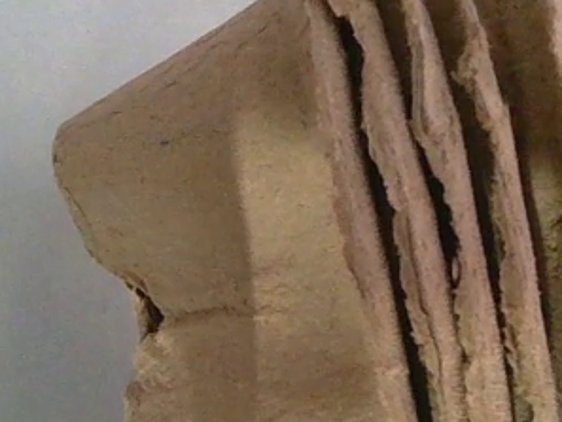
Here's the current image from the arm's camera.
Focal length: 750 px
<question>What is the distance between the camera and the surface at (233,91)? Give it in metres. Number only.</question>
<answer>0.094</answer>
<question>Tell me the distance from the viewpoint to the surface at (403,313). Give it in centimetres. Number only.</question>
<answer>7.8</answer>
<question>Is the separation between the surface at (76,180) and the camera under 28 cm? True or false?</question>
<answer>true</answer>
